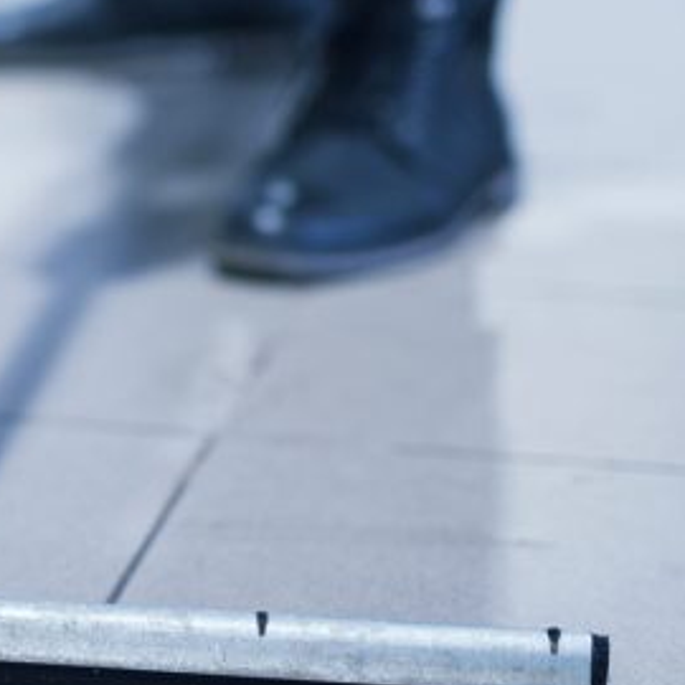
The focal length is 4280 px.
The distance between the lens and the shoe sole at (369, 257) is 253.0 centimetres.
